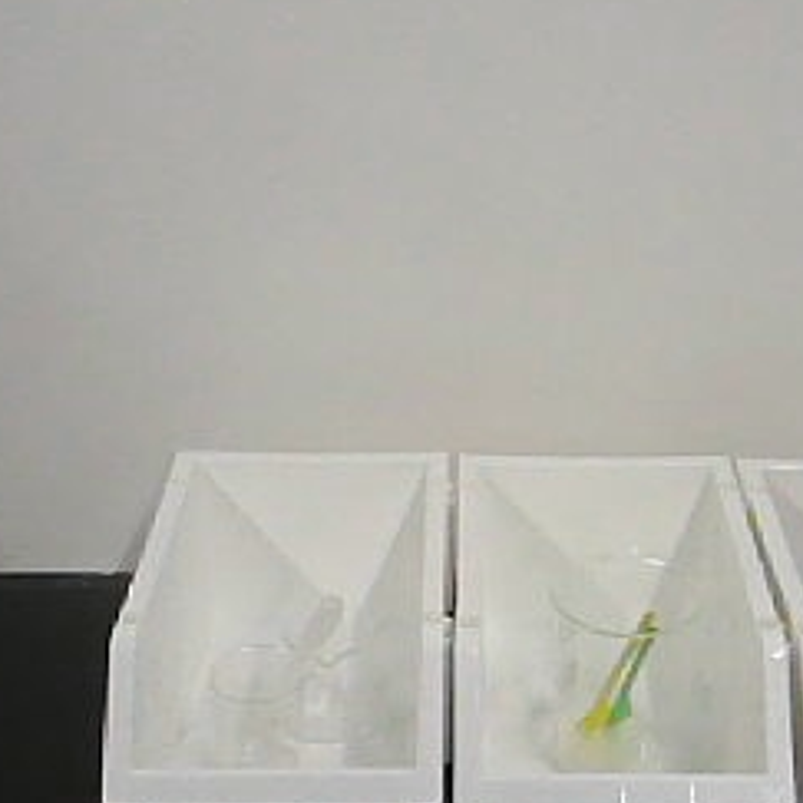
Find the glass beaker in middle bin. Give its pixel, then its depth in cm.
(616, 695), 83.7 cm
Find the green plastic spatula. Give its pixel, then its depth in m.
(622, 712), 0.843 m
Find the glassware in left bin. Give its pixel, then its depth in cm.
(312, 708), 87.6 cm
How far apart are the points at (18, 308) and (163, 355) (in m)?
0.087
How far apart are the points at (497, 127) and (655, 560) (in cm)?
26.0
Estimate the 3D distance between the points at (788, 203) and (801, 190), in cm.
1.1
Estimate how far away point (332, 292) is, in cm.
94.1
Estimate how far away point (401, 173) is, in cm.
91.5
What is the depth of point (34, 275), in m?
0.936
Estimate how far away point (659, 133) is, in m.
0.903
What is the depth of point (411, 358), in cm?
96.1
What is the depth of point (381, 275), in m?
0.938
